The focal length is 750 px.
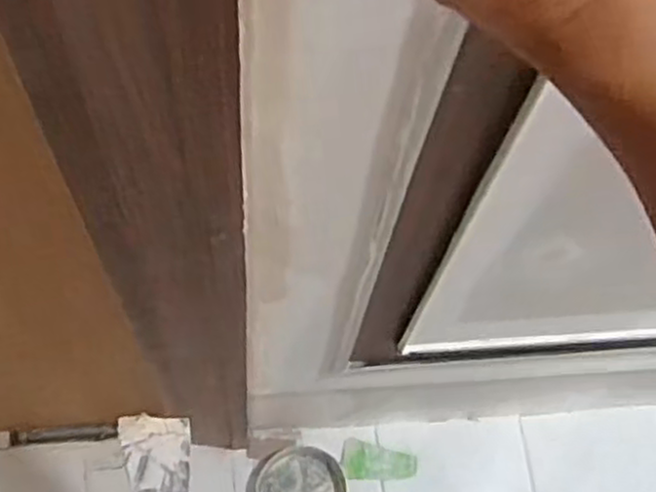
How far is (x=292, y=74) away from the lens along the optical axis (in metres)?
0.553

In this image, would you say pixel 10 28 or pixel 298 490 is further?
pixel 298 490

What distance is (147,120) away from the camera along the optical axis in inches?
21.58

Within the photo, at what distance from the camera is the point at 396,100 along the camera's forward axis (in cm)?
59.5

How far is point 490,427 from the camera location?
5.222 feet

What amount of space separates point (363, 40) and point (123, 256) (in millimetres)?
362

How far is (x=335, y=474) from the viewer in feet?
4.961

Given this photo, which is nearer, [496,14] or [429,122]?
[496,14]

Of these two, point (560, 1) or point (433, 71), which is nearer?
point (560, 1)

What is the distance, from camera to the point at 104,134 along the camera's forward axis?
563 millimetres

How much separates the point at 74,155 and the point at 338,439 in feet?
3.616

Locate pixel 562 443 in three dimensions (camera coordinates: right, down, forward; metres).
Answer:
(0.478, 0.410, 1.568)

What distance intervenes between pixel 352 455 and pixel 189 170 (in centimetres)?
106.6

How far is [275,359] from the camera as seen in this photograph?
111.3cm

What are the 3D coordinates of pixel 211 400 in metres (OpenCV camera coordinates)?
(-0.192, 0.254, 1.190)

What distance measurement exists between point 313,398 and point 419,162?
0.995m

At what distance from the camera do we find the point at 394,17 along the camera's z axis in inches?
20.43

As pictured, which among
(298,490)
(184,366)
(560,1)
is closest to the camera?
(560,1)

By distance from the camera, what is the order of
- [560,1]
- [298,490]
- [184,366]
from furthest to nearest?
[298,490] > [184,366] > [560,1]

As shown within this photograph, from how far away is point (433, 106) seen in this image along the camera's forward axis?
1.977 ft

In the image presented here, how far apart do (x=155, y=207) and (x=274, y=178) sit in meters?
0.109

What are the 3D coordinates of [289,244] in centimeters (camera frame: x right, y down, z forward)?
(-4.1, -0.1, 78.0)

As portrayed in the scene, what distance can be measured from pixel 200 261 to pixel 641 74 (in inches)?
19.43
